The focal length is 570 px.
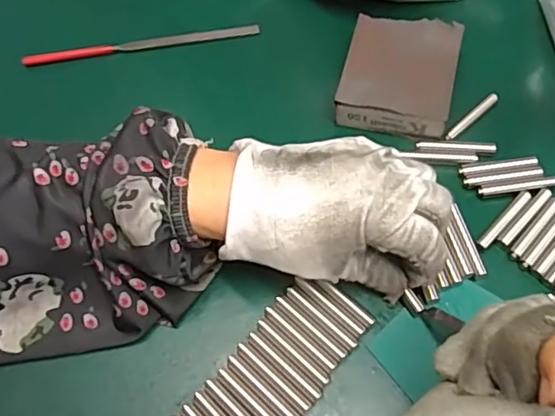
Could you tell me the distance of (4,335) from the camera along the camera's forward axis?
30.3 cm

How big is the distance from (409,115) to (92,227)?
191 mm

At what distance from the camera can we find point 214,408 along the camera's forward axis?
0.275 metres

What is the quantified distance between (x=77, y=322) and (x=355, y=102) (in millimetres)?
200

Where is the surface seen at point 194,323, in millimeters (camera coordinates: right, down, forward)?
(-43, 62, 305)

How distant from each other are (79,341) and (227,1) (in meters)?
0.282

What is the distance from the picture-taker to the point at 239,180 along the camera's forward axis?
0.889 ft

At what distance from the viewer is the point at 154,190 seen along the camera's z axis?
267 millimetres

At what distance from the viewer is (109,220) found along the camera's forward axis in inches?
10.46

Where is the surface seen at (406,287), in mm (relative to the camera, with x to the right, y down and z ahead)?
(68, 42, 292)

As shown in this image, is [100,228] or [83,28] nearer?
[100,228]

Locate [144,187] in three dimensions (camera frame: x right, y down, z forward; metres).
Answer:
(-0.059, -0.009, 0.266)

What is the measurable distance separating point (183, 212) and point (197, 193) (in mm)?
11

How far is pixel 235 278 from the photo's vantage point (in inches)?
12.47

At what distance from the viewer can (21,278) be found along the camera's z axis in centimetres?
28.8

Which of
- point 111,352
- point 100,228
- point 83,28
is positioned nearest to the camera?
point 100,228

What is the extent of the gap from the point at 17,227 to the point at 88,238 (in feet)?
0.107

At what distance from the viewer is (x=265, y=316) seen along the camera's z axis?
297 millimetres

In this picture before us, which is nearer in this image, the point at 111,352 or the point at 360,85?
the point at 111,352

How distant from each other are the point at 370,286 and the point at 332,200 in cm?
6.0

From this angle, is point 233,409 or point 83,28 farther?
point 83,28

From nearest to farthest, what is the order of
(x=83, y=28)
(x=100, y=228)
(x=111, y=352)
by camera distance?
(x=100, y=228) < (x=111, y=352) < (x=83, y=28)

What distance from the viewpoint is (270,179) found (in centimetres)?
27.1
